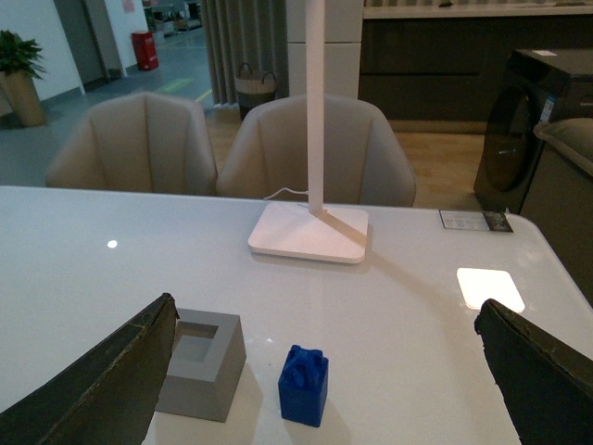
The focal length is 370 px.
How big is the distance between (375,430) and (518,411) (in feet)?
1.171

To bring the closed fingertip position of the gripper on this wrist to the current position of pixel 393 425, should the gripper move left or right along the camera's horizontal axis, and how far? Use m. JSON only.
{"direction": "right", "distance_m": 0.097}

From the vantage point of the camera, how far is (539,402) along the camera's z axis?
78 millimetres

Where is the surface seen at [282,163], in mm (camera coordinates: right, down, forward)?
(-38, -161, 942)

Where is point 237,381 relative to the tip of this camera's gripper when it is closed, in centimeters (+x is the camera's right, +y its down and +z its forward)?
(-7.8, 16.1, 33.7)

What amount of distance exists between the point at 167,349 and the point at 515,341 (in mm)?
84

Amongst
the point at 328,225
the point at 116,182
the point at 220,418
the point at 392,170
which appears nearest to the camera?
the point at 220,418

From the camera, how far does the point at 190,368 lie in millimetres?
371

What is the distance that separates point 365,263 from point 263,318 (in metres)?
0.212

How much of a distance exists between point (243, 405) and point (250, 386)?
0.026m

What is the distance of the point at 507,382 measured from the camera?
8.8 centimetres

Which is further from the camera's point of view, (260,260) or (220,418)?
(260,260)

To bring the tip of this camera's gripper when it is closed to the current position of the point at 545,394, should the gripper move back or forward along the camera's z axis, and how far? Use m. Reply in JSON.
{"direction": "back", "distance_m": 0.024}

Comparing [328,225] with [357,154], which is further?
[357,154]

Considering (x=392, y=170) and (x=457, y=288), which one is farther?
(x=392, y=170)

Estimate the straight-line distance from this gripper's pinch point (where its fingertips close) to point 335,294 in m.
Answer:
0.491

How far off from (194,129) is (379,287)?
66.0cm

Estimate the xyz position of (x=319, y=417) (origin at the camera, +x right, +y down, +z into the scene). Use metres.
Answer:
(0.024, 0.201, 0.387)

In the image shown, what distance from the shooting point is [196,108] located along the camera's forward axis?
998 mm

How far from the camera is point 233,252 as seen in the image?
2.234 ft

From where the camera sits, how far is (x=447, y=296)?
1.875ft

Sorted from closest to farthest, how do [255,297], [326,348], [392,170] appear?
[326,348]
[255,297]
[392,170]

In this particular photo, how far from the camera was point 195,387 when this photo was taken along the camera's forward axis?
36.8cm

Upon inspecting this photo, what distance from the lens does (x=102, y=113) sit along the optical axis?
1.004 m

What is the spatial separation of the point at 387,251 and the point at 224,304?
304 mm

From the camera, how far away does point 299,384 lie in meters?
0.367

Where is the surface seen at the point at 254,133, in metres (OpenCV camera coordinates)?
(-0.105, -0.230, 0.914)
